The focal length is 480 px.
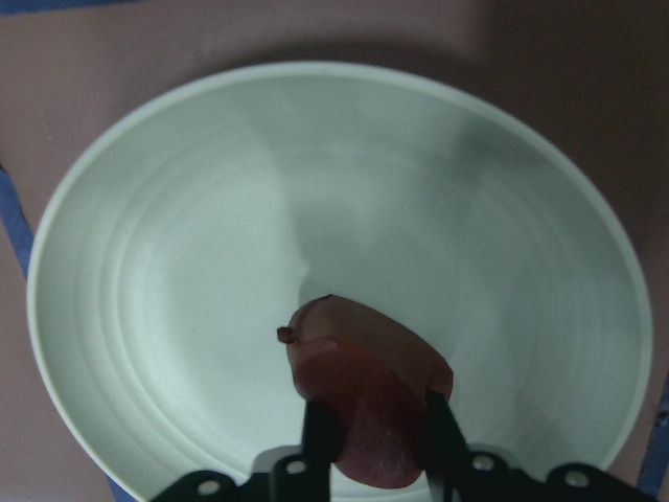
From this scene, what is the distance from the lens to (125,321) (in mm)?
185

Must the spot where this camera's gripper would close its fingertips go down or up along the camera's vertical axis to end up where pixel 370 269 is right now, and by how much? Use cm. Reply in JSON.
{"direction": "up", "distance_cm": 5.1}

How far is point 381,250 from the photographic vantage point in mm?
173

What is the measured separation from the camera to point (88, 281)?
17.2 centimetres

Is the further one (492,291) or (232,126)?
(492,291)

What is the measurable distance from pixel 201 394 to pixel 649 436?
0.620ft

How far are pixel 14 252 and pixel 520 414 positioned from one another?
0.213 metres

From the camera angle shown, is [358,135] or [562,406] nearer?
[358,135]

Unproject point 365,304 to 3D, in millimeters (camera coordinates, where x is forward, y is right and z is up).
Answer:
(179, 10, -19)

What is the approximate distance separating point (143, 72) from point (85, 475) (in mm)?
205

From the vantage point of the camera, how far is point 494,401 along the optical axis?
0.195 meters

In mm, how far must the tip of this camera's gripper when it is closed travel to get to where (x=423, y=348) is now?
32

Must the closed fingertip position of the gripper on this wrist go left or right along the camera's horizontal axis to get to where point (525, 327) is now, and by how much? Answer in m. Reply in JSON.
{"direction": "right", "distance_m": 0.057}

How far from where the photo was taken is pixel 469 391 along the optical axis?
195 millimetres

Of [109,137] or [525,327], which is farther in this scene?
[525,327]

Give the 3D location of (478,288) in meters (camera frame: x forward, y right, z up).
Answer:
(0.175, 0.051, -0.013)

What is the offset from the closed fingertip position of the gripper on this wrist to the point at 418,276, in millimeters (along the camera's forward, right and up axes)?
(16, 17, 49)

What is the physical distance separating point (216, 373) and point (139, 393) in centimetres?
3.2

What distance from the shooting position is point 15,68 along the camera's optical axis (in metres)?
0.163

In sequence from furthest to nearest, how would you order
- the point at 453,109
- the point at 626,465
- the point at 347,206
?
the point at 626,465, the point at 347,206, the point at 453,109

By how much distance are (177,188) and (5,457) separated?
19.3 cm

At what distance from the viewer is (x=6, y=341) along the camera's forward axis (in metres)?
0.215

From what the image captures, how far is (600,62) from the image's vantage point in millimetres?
145

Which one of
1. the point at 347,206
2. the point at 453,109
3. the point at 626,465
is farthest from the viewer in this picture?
the point at 626,465

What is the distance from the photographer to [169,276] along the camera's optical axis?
0.182 m

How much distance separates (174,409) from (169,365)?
23 mm

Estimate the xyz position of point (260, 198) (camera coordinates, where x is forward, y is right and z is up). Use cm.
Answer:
(16.7, -2.6, 1.9)
